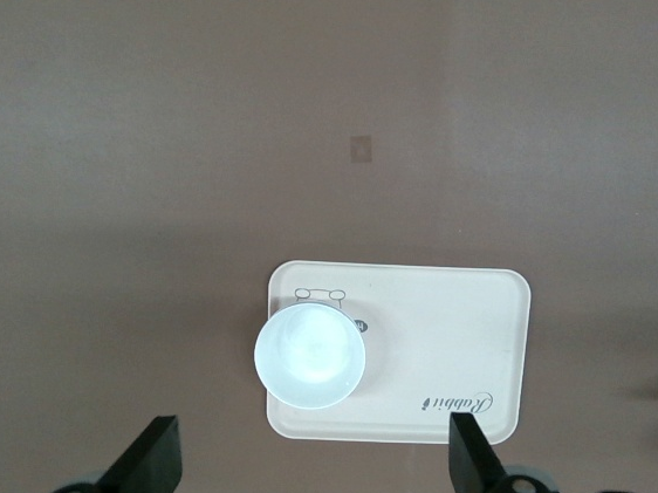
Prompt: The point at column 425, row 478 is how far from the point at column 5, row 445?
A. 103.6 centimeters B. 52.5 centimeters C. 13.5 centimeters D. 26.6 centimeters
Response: B.

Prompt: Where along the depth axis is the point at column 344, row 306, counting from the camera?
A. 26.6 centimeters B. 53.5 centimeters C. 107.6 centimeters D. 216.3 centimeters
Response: B.

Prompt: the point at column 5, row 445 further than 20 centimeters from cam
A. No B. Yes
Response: B.

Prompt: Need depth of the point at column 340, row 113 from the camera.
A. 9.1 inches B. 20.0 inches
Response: B.

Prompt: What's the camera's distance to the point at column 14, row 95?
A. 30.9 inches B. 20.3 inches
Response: B.

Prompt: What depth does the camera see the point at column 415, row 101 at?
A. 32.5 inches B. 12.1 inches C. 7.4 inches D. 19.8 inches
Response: D.

